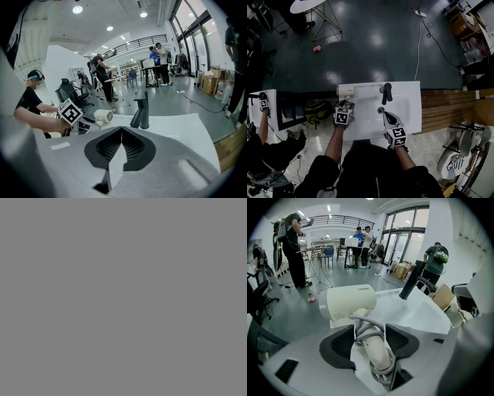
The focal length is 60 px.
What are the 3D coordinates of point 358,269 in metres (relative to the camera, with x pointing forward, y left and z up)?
(1.855, 0.395, 0.931)

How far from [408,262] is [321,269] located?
3068mm

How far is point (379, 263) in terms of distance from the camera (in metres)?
3.844

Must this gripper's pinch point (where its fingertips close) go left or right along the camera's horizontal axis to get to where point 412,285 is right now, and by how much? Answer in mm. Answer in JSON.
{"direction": "right", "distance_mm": 160}

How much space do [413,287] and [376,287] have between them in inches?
40.03

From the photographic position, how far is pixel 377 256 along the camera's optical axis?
358.0 cm

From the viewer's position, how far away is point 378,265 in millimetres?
3131

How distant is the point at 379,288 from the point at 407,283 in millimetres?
1007

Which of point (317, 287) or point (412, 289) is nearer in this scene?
point (412, 289)

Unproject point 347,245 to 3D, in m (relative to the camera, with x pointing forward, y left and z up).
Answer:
(1.338, 0.693, 1.536)

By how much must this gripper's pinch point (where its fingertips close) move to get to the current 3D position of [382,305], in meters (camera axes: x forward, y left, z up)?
(0.092, -0.034, 0.024)

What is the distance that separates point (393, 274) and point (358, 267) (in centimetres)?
147.2

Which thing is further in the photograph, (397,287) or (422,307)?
(397,287)

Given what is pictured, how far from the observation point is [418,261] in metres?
0.153

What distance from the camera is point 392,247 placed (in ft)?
9.654

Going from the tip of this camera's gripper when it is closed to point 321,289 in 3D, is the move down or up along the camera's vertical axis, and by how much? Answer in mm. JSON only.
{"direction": "up", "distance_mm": 183}

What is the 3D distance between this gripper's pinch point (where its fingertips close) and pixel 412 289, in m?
0.218

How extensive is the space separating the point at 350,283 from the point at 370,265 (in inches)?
82.41

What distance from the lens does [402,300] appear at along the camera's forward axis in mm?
246

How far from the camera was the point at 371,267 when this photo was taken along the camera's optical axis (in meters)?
2.412

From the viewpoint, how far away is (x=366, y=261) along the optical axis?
2.027m

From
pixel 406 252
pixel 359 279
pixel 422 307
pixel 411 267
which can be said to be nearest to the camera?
pixel 422 307

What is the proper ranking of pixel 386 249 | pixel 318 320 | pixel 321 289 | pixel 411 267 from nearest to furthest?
pixel 318 320
pixel 321 289
pixel 411 267
pixel 386 249

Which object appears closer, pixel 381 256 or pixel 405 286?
pixel 405 286

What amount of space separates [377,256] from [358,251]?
2.304m

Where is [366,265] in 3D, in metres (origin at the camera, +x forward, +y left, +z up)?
(2.130, 0.168, 1.248)

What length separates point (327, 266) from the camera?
1648 mm
